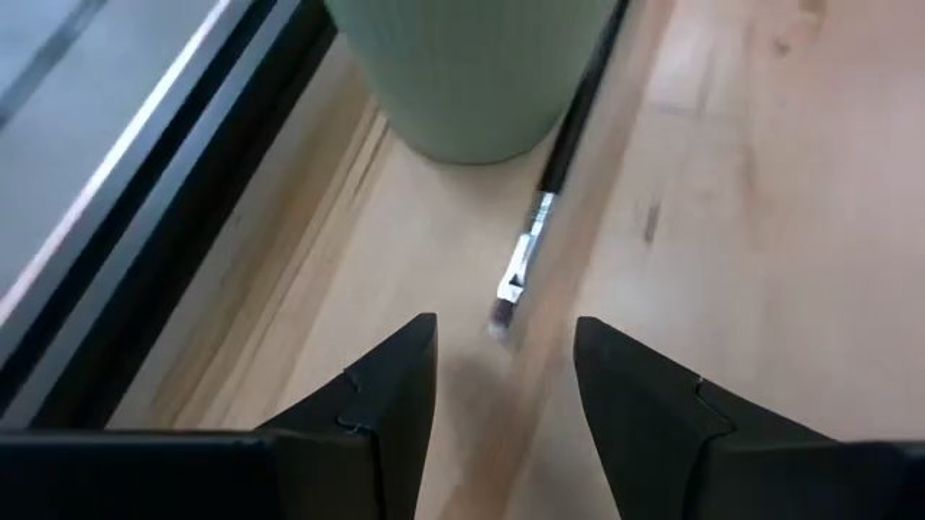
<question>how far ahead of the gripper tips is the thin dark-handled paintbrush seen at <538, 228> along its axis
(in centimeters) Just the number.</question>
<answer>2.0</answer>
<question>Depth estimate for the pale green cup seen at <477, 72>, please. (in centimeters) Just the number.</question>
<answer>9.1</answer>
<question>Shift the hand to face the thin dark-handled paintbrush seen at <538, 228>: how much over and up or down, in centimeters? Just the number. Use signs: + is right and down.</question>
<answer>+0.9, -2.3</answer>
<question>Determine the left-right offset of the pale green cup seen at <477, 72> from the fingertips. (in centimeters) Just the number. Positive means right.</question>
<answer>-0.8</answer>
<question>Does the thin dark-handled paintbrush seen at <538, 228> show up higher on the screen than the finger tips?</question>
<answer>yes</answer>
